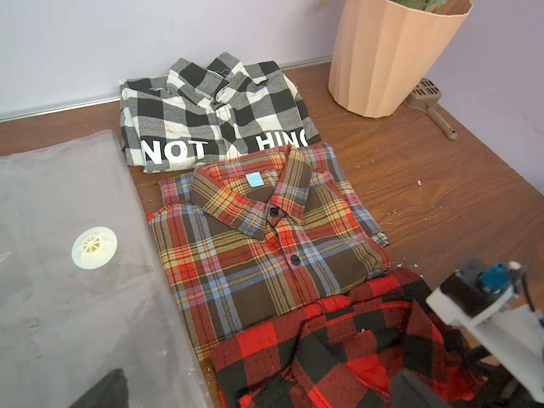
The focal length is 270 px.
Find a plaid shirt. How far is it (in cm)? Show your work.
Location: (225, 111)
Edge pixels: (121, 126), (297, 92)
Apparent size = √((297 - 121)² + (126 - 92)²) = 179 px
Real size ≈ 29.4 cm
Distance from the camera = focal length · real size / apparent size = 270 · 29.4 / 179 = 44.3 cm
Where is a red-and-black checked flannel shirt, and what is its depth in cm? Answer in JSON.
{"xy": [307, 371], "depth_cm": 25.4}
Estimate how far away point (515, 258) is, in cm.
41.3
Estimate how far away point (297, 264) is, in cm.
32.2
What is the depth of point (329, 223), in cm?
36.4
